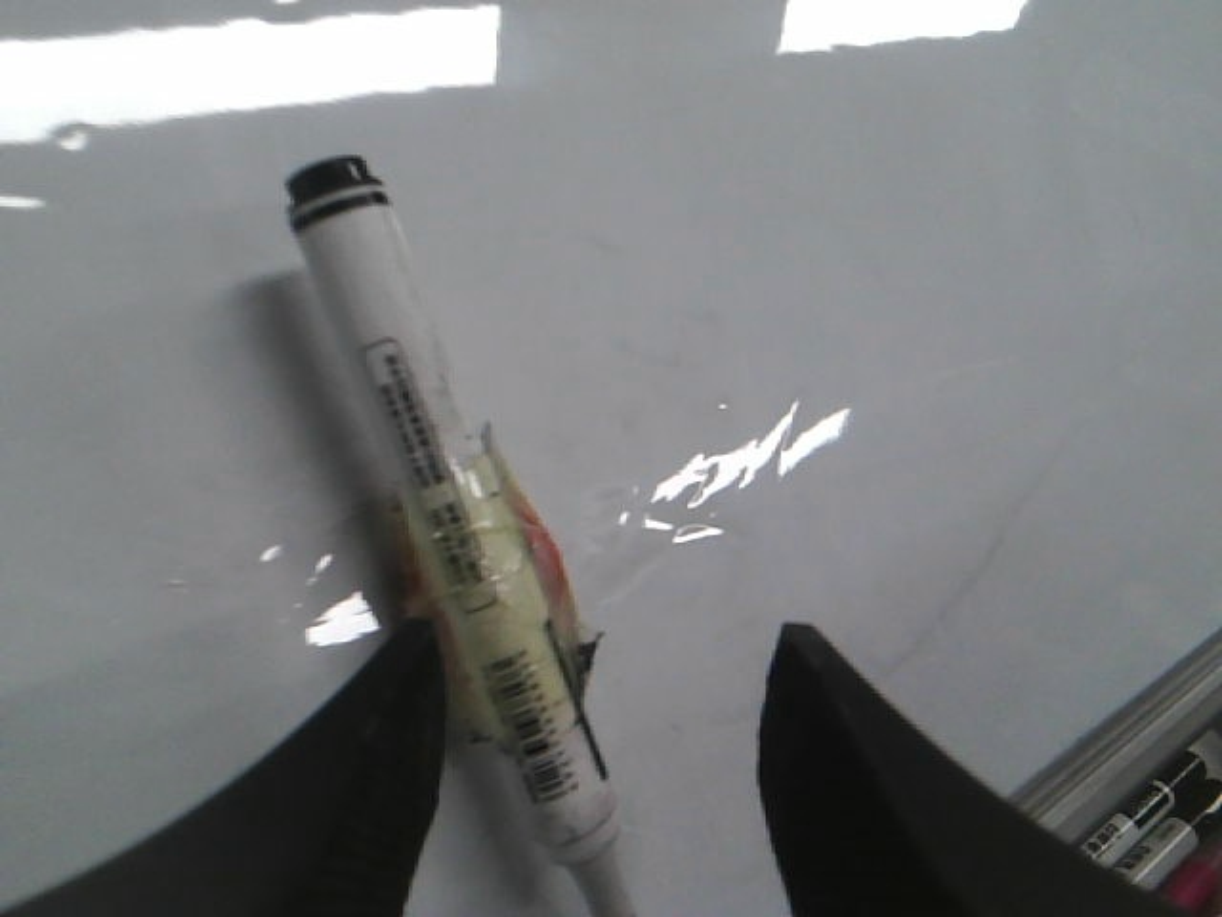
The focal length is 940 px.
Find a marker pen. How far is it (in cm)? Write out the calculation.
Location: (468, 539)
Edges: (416, 559), (521, 523)
Apparent span = √((521 − 416)² + (559 − 523)²) = 111 px
Real span ≈ 1.7 cm
Distance from the camera = focal length × real span / apparent span = 940 × 1.7 / 111 = 14.4 cm
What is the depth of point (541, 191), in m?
0.184
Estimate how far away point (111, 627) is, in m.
0.137
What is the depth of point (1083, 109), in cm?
29.1
